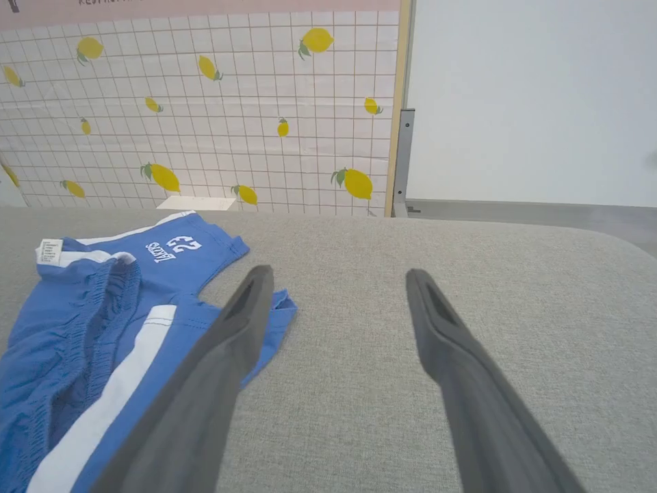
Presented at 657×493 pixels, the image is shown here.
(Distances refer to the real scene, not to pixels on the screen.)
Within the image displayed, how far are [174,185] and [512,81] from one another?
1.022 metres

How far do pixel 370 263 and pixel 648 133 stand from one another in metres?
1.091

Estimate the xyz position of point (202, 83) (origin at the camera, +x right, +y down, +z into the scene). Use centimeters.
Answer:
(-32.4, -42.0, 85.7)

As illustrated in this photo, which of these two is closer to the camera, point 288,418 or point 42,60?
point 288,418

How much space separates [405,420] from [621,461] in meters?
0.137

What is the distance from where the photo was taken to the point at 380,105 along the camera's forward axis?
33.00 inches

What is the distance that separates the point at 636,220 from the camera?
108.8 centimetres

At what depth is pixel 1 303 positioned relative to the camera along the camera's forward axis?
32.6cm

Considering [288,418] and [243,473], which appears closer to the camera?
[243,473]

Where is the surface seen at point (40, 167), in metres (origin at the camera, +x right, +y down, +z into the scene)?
(-0.925, -0.254, 1.050)

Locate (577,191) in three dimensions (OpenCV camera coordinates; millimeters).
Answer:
(791, -175, 1056)

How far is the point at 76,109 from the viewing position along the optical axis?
92.9 centimetres

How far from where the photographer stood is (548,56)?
34.02 inches

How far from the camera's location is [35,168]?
105.2 centimetres

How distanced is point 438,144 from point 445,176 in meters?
0.108

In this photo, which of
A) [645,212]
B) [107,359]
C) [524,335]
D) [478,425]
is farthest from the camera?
[645,212]

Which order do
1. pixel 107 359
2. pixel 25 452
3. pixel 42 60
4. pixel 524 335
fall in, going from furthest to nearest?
pixel 42 60, pixel 524 335, pixel 107 359, pixel 25 452

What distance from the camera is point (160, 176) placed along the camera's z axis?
3.346 feet

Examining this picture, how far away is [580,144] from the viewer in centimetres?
97.5

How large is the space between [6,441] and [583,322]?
44.3 centimetres

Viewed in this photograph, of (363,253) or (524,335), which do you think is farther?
(363,253)

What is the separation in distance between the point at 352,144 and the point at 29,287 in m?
0.742

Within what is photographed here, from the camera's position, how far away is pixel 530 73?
0.892 meters
